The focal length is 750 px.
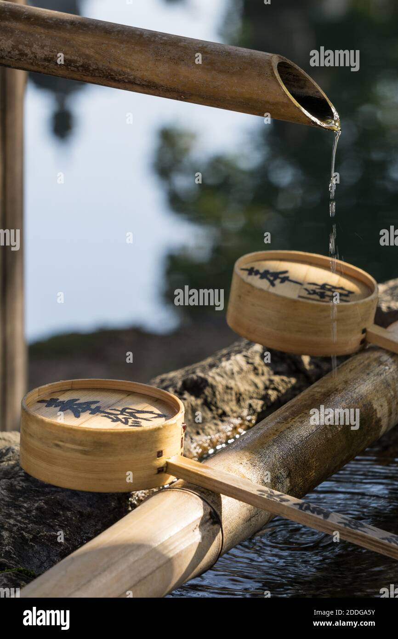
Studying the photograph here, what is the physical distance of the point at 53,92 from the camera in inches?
428

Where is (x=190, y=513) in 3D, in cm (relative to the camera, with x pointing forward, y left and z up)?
(211, 3, -55)

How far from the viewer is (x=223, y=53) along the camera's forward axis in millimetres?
2115

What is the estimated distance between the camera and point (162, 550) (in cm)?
194

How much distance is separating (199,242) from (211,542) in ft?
30.9

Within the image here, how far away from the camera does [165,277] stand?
37.0 feet

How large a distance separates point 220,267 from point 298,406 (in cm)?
821

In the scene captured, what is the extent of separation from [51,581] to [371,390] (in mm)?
1735

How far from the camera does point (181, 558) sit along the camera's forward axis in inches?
78.5

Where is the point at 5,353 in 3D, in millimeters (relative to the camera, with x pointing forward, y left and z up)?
(4898, 1269, -222)

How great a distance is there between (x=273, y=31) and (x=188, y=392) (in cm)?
814

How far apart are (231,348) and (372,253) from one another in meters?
5.74

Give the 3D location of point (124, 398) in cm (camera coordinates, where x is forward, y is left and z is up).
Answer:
(253, 25, -27)

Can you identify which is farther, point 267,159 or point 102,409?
point 267,159

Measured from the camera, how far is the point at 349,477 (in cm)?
336

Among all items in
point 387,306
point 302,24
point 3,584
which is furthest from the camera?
point 302,24

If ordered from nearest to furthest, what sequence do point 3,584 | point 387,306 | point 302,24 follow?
point 3,584 → point 387,306 → point 302,24

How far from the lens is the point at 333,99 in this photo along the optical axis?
9.76 m

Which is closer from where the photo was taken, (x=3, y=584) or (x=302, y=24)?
(x=3, y=584)

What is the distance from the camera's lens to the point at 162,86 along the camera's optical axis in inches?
85.7

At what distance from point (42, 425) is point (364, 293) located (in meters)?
1.76

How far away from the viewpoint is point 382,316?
418cm

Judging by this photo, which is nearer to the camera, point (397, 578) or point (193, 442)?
point (397, 578)
